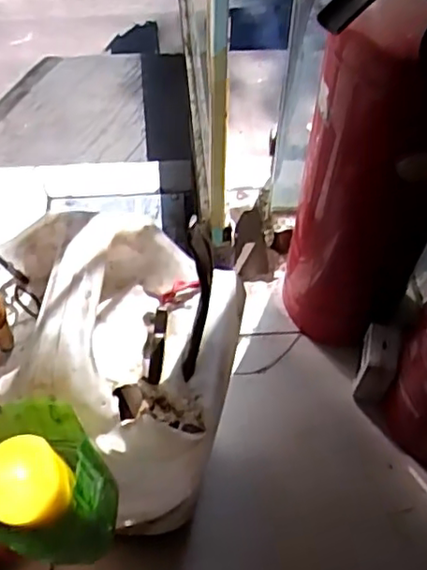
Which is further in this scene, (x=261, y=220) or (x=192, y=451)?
(x=261, y=220)

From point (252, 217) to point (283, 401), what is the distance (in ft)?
0.807

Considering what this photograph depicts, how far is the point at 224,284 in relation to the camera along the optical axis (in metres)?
0.457

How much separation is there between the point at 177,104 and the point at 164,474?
1.942 ft

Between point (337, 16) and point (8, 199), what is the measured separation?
0.587 m

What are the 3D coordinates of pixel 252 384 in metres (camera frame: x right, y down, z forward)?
(0.042, 0.106, 0.686)

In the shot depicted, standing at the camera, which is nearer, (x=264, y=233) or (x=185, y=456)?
(x=185, y=456)

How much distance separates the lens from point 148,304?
44.0cm

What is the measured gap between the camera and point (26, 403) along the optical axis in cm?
34.2

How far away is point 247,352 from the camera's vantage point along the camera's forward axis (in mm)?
704

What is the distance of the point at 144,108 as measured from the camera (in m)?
0.932

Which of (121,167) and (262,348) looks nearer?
(262,348)

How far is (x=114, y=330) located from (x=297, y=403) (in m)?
0.309

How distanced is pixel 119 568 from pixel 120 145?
0.550 m

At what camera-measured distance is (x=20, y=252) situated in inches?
17.56

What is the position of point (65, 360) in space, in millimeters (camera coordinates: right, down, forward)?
(-78, 39, 336)

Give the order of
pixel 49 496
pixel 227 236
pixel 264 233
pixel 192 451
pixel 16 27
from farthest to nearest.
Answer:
1. pixel 16 27
2. pixel 264 233
3. pixel 227 236
4. pixel 192 451
5. pixel 49 496

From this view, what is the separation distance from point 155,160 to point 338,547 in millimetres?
508

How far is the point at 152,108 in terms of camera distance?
0.915 metres

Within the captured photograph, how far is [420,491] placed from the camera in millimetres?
619

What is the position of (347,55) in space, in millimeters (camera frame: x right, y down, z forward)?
(90, -153, 419)

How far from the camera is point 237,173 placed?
0.913 meters

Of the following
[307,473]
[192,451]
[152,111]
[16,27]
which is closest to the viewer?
[192,451]
